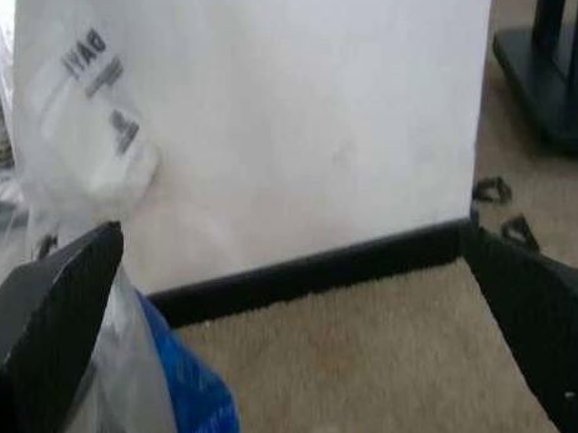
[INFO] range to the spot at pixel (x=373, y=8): 18 inches
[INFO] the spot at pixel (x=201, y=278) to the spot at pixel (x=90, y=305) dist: 18 inches
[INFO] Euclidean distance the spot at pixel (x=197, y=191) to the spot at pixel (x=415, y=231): 12 inches
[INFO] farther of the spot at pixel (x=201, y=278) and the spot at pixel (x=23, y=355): the spot at pixel (x=201, y=278)
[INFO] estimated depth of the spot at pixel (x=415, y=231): 23 inches
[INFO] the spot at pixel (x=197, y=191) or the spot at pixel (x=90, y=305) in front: the spot at pixel (x=90, y=305)
